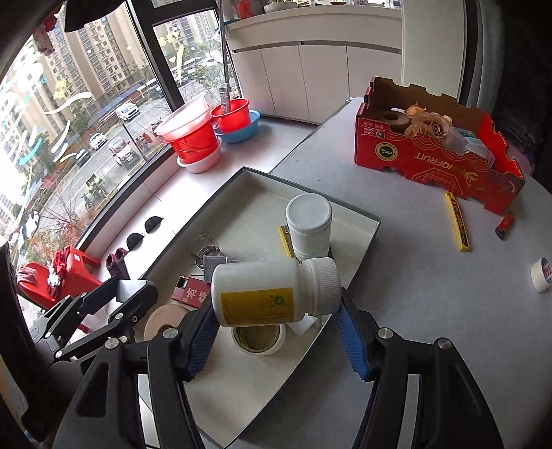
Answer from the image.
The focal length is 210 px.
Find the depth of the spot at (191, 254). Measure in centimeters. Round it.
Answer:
~26 cm
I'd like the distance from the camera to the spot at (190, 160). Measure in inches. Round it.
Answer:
~47 in
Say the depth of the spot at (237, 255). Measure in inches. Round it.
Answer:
~10 in
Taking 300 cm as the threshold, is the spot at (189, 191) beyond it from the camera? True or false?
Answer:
false
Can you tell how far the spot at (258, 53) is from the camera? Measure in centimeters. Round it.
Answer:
~99 cm
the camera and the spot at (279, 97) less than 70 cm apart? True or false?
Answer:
false
